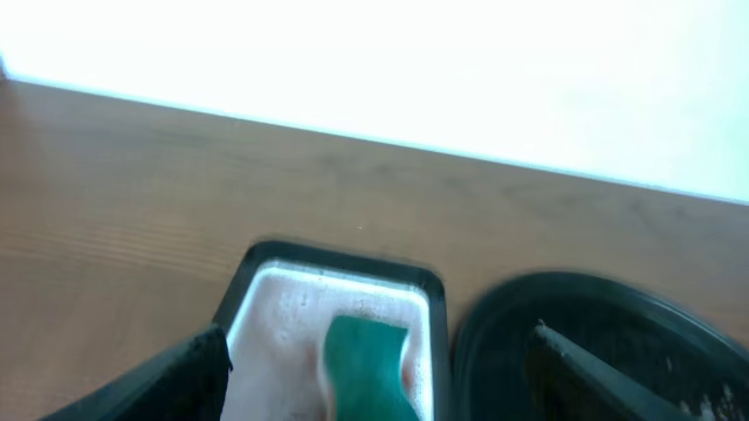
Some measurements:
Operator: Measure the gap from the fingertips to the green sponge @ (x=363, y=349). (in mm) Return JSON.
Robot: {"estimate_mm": 214}
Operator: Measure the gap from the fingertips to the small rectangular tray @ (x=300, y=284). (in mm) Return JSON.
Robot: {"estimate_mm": 279}
